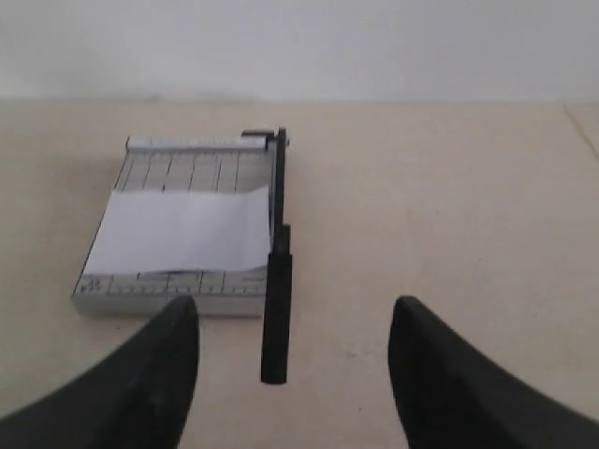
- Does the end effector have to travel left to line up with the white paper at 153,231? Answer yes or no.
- Yes.
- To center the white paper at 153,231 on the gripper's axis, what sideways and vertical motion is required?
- Go 13.7 centimetres left and 11.0 centimetres down.
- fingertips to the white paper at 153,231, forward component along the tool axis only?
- 32.1 centimetres or so.
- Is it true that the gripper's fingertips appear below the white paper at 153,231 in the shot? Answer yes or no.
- Yes.
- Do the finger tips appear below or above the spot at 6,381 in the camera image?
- The finger tips appear above the spot at 6,381 in the camera image.
